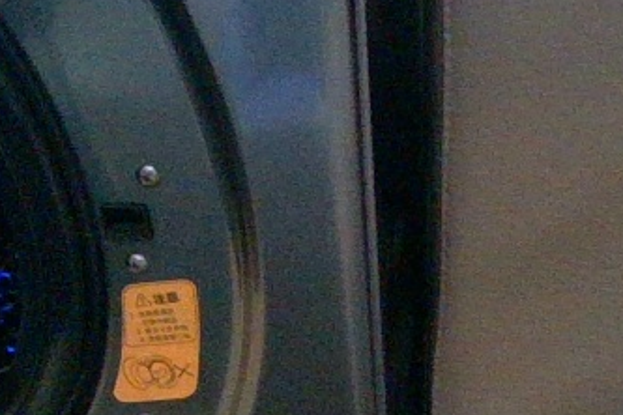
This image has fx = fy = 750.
How wide is the yellow-orange sticker at <161, 318> where the fingers would close on it, in cm? ~3.3 cm
